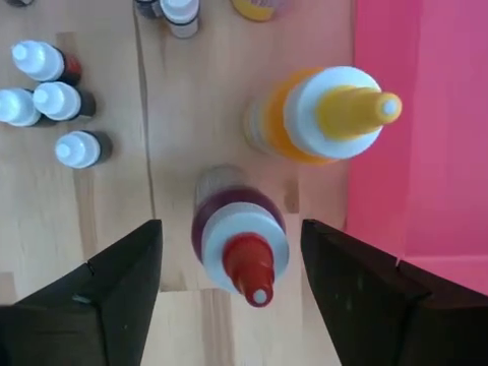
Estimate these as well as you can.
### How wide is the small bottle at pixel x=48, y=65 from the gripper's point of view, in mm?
I'd put it at 17 millimeters.

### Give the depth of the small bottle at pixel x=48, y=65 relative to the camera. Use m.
Maybe 0.148 meters.

